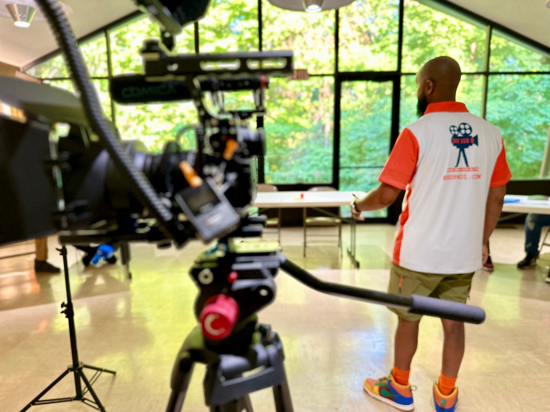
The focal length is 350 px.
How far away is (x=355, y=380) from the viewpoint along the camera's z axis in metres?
1.89

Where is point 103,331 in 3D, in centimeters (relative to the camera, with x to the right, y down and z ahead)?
(-118, 86, 242)

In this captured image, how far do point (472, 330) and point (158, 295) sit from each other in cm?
241

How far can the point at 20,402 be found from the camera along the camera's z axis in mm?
1755

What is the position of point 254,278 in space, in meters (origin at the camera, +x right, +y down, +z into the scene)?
(-0.04, 0.13, 0.64)

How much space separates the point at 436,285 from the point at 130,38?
6008 mm

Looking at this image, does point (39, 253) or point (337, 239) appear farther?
point (337, 239)

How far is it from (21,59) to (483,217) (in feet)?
20.8

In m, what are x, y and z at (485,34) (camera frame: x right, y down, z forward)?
(3.35, -2.73, 5.59)

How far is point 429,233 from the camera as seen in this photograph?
1.44 metres

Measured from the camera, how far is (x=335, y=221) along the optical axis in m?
4.12

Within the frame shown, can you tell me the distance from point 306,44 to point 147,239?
5.68 m

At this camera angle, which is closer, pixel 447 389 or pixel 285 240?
pixel 447 389

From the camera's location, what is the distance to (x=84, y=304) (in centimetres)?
284

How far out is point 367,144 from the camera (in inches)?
228

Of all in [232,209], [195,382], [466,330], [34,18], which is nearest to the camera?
[232,209]

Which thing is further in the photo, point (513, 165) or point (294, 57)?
point (513, 165)

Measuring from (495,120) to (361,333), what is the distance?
4972mm

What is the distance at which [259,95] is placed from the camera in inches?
25.6

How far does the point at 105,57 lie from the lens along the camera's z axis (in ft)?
18.5

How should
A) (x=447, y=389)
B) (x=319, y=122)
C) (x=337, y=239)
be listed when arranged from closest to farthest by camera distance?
(x=447, y=389) < (x=337, y=239) < (x=319, y=122)

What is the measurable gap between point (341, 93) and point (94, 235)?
5.52m

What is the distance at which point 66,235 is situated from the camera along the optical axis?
0.61m
